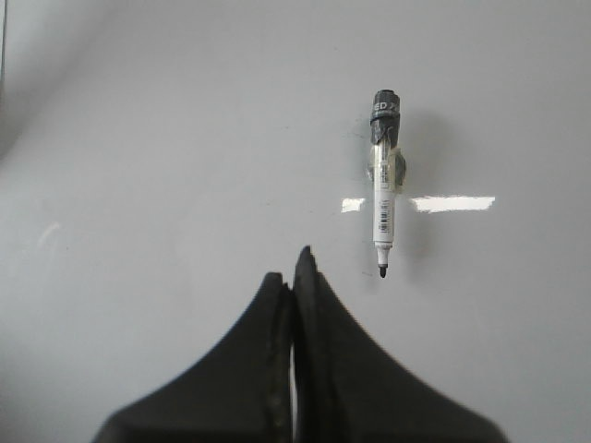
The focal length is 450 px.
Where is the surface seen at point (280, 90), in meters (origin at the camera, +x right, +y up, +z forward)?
(-0.013, 0.089, 0.367)

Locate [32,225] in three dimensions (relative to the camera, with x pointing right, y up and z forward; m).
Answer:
(-0.209, -0.020, 0.362)

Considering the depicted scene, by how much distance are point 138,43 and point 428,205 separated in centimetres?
26.9

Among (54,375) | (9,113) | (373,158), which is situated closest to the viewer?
(373,158)

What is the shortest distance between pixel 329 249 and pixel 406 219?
6.5 cm

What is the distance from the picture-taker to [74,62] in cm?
37.7

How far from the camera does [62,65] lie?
37.7 centimetres

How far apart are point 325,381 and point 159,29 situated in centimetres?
37.0

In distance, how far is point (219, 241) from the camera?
35.6 cm

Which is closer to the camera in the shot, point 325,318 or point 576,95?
point 325,318

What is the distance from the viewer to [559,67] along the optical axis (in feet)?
1.182

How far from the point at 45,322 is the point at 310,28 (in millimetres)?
313

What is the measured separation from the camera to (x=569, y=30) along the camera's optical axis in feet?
1.191

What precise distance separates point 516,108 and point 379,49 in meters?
0.118

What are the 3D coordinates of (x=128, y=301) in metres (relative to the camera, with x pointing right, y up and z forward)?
(-0.130, -0.078, 0.353)

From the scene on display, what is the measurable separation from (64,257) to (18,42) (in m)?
0.185

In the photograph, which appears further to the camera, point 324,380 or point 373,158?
point 373,158

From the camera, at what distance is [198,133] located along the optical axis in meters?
0.366

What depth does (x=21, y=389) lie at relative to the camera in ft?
1.139

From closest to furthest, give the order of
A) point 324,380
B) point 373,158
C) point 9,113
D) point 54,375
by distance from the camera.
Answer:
point 324,380 → point 373,158 → point 54,375 → point 9,113

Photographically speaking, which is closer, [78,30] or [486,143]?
[486,143]

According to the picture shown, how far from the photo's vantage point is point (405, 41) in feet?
1.206

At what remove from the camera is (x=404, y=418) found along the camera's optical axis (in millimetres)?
57
